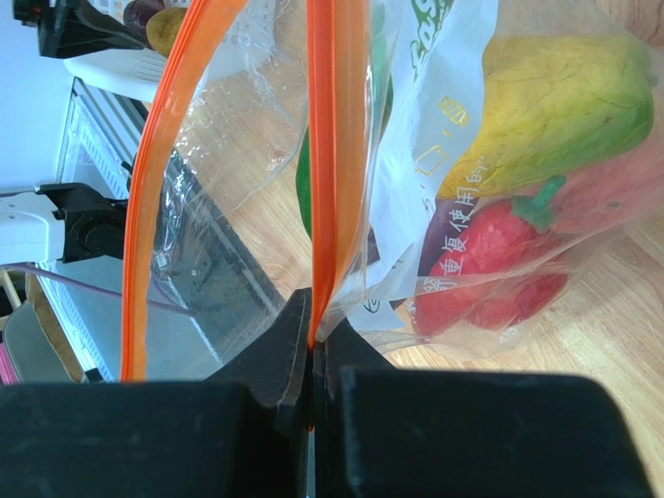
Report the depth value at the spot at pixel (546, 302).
~0.297 metres.

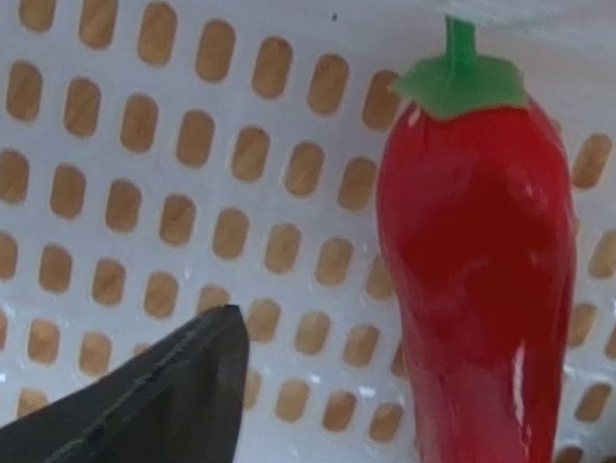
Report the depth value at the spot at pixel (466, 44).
~0.150 metres.

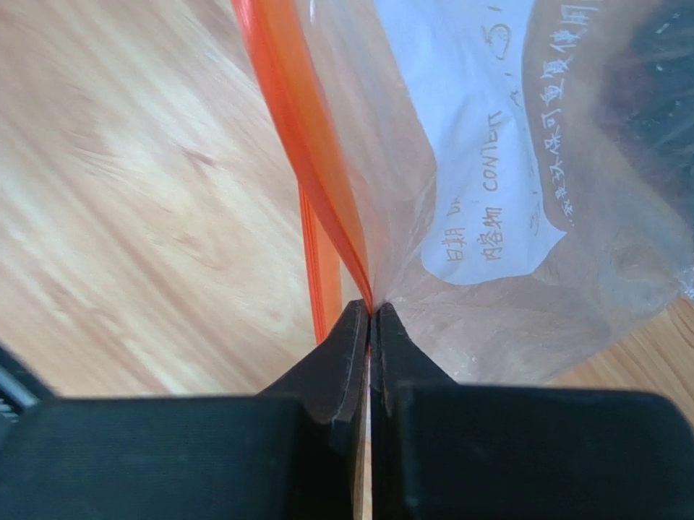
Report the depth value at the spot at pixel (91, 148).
~0.291 metres.

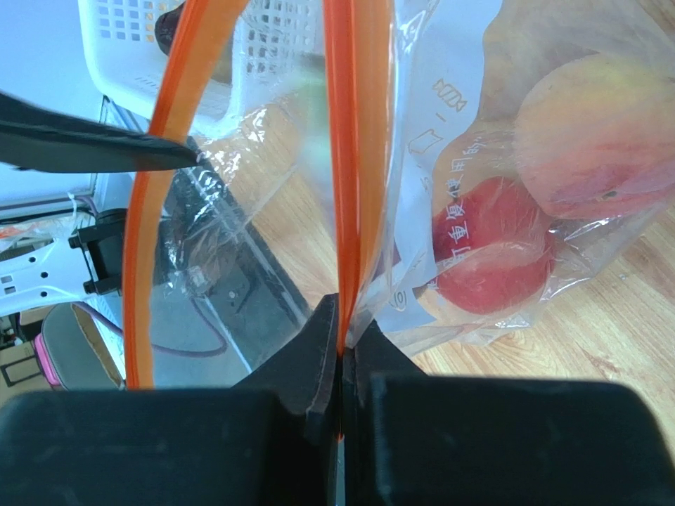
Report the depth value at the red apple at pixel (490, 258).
~0.260 metres.

